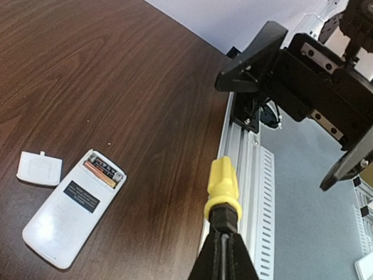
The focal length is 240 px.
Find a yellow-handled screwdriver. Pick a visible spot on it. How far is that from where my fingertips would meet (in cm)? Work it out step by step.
Where the fingertips would meet: at (223, 243), depth ≈ 9.3 cm
Yellow-handled screwdriver: at (222, 190), depth ≈ 12.5 cm
Forward = object depth − fingertip depth = 12.5 − 9.3 = 3.2 cm
Right of the fingertips ≈ 0.0 cm
Down from the fingertips ≈ -1.5 cm
Distance = √(forward² + right² + down²) = √(3.2² + 0.0² + (-1.5)²) = 3.5 cm
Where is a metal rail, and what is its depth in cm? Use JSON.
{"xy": [243, 156], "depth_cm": 42.9}
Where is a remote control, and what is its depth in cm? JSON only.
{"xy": [69, 211], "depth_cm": 18.8}
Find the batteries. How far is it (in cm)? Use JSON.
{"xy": [105, 172], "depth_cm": 24.2}
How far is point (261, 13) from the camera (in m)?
0.615
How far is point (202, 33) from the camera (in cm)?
67.2
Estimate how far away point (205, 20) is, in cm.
64.5
